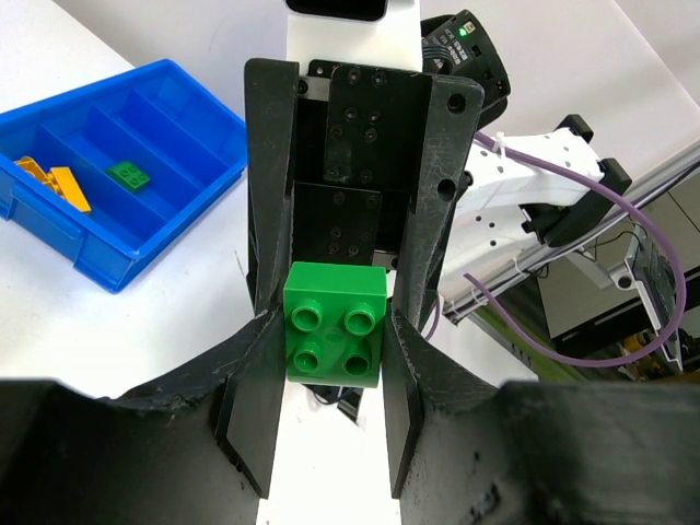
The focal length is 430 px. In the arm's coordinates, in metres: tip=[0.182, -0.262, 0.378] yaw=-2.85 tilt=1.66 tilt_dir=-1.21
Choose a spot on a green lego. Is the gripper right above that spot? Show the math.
Green lego: pixel (334, 317)
Going straight down, the gripper lands at: (332, 314)
Error right in the picture ≈ -0.005 m
Error up in the picture ≈ -0.011 m
Picture right, in the arm's axes = (cos(yaw), sin(yaw)) = (cos(-2.85), sin(-2.85)) = (-0.958, -0.287)
Picture up, in the arm's axes = (-sin(yaw), cos(yaw)) = (0.287, -0.958)
Move = error right * picture right + error up * picture up = -0.005 * (-0.958, -0.287) + (-0.011) * (0.287, -0.958) = (0.002, 0.012) m
Goal = tip + move = (0.182, -0.262) + (0.002, 0.012) = (0.184, -0.250) m
Distance to move = sqrt(0.002^2 + 0.012^2) = 0.012 m
Lined up (within 0.02 m)? 0.012 < 0.02, so yes
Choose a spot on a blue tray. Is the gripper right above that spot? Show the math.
Blue tray: pixel (66, 246)
Going straight down, the gripper lands at: (332, 314)
Error right in the picture ≈ -0.129 m
Error up in the picture ≈ 0.246 m
Picture right, in the arm's axes = (cos(yaw), sin(yaw)) = (cos(-2.85), sin(-2.85)) = (-0.958, -0.287)
Picture up, in the arm's axes = (-sin(yaw), cos(yaw)) = (0.287, -0.958)
Move = error right * picture right + error up * picture up = -0.129 * (-0.958, -0.287) + 0.246 * (0.287, -0.958) = (0.194, -0.199) m
Goal = tip + move = (0.182, -0.262) + (0.194, -0.199) = (0.376, -0.461) m
Distance to move = sqrt(0.194^2 + (-0.199)^2) = 0.278 m
Lined up (within 0.02 m)? 0.278 >= 0.02, so no
